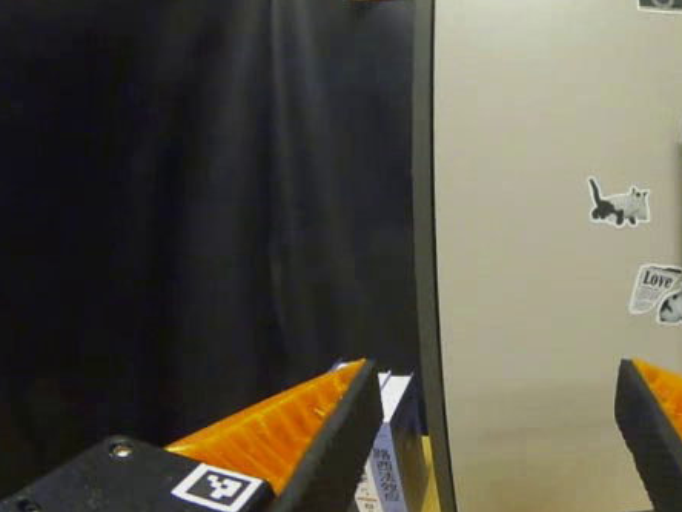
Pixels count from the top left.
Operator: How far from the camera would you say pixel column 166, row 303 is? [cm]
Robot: Approximately 70.9 centimetres.
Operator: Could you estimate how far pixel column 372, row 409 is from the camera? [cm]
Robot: Approximately 15.3 centimetres.
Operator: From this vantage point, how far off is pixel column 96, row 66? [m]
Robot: Approximately 0.515 metres.
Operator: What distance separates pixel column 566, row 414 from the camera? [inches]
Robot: Approximately 15.7 inches.
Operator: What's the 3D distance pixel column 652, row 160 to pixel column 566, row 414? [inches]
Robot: Approximately 10.6 inches.
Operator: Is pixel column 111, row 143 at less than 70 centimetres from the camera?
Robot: Yes.
